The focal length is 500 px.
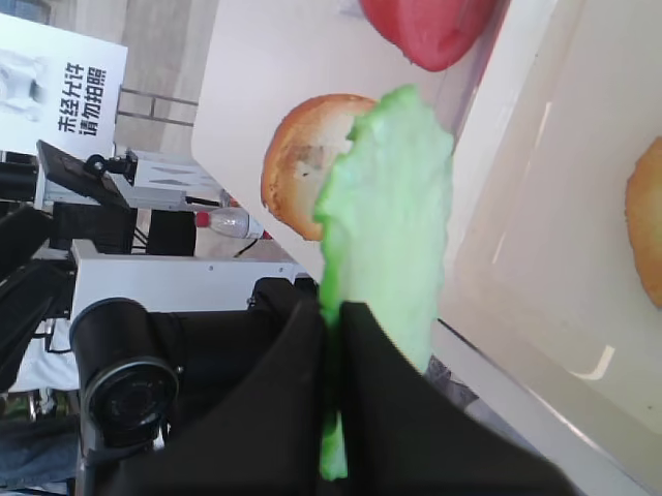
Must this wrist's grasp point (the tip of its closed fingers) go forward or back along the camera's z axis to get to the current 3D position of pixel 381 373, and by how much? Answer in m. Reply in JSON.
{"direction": "back", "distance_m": 0.038}

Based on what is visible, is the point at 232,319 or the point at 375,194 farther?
the point at 232,319

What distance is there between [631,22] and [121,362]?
36.2 cm

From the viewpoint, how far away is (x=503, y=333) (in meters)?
0.27

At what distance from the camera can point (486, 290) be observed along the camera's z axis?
28.6 centimetres

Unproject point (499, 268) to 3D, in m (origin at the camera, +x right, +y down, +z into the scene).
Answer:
(0.091, 0.020, 0.280)

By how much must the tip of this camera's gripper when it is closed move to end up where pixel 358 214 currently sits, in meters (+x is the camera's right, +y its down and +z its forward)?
(0.007, -0.030, 0.011)

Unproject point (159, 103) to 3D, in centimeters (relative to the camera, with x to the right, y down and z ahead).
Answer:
(-107.0, -78.6, 311.8)

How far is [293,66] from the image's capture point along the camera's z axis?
0.48 metres

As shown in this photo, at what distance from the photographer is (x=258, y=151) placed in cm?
52.8

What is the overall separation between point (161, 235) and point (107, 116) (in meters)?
1.00

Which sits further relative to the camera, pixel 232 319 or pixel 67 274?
pixel 67 274

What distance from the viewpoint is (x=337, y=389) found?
0.11 meters

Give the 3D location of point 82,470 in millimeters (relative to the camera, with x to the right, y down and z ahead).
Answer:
(-198, 189, 401)

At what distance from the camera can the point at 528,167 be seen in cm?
26.9

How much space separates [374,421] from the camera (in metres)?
0.07

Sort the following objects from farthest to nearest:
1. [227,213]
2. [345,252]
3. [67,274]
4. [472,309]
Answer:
[227,213], [67,274], [472,309], [345,252]

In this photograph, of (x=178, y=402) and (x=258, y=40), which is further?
(x=258, y=40)

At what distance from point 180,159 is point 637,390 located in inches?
45.32

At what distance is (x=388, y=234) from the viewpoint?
0.470 feet

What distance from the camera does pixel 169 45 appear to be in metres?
3.63

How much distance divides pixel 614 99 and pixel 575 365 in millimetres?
126

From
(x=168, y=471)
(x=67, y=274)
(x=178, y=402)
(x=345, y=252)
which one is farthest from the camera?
(x=67, y=274)

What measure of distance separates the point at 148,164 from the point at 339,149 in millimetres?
952

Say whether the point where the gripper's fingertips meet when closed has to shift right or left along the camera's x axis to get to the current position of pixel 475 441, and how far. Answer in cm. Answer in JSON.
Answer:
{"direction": "right", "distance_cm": 1.8}

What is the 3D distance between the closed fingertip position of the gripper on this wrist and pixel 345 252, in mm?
21

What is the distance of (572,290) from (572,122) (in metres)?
0.08
